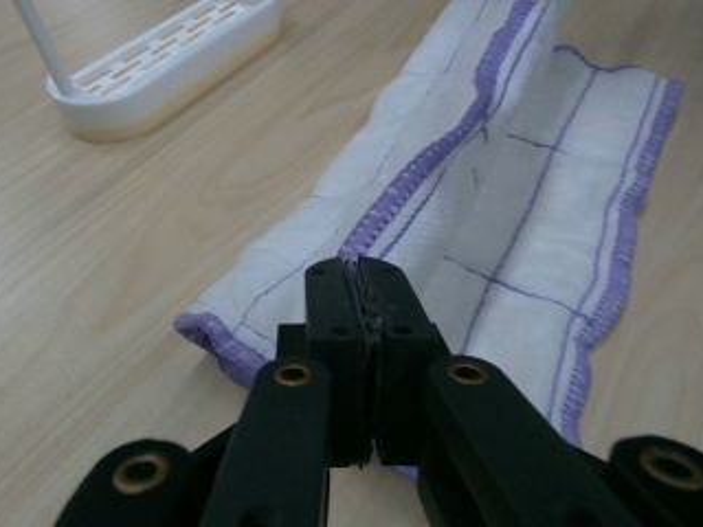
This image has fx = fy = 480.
Q1. Is the cloth at column 506, row 220 less than 50 centimeters out from the lens?
A1. Yes.

Q2. Is the rack at column 165, row 66 less than 20 centimeters out from the lens?
A2. No.

Q3. Is the point at column 71, row 42 less than 23 centimeters out from the lens?
A3. No.

